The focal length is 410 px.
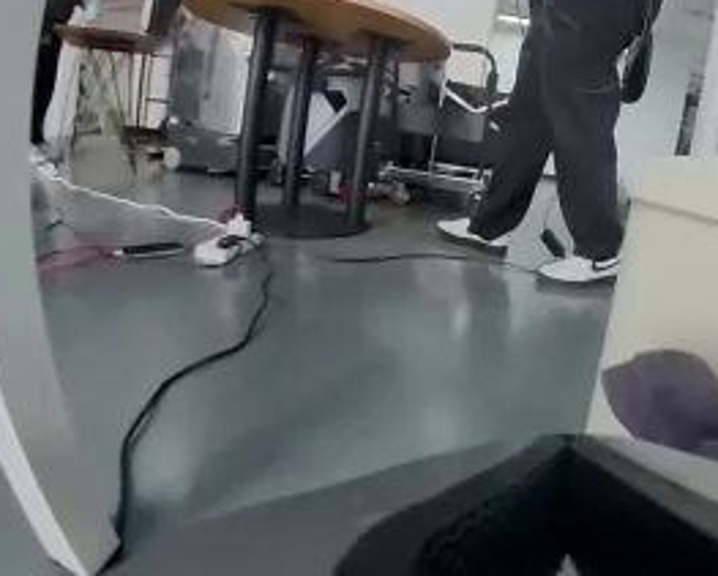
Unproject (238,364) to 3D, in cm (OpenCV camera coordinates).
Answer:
(-19.8, 12.3, 73.3)

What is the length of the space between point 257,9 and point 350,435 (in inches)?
51.26

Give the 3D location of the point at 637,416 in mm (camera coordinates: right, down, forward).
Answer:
(153, 82, 200)

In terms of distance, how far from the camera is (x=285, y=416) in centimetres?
61.3

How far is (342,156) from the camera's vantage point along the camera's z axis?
6.955 ft

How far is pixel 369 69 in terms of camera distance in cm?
144.4

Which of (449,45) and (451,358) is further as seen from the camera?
(449,45)

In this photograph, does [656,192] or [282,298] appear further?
[282,298]

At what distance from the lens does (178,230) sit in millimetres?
1442

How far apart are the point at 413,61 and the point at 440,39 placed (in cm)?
49.4

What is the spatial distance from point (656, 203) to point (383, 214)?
173.8 cm

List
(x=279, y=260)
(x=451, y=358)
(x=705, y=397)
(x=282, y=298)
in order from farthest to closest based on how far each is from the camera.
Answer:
(x=279, y=260) → (x=282, y=298) → (x=451, y=358) → (x=705, y=397)

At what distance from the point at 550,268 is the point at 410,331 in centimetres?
65.9

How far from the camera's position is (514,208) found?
1375 mm

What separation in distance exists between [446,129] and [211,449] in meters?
1.733

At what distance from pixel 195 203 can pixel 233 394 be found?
1373 millimetres

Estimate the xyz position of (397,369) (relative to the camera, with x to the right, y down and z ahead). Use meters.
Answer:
(0.060, 0.140, 0.729)

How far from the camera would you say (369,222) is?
1779 mm

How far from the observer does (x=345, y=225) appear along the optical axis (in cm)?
165.4

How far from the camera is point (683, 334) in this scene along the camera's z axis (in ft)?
0.776

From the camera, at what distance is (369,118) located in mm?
1498

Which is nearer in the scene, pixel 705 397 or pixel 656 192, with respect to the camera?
pixel 705 397

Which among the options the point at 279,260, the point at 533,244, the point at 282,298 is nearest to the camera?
the point at 282,298
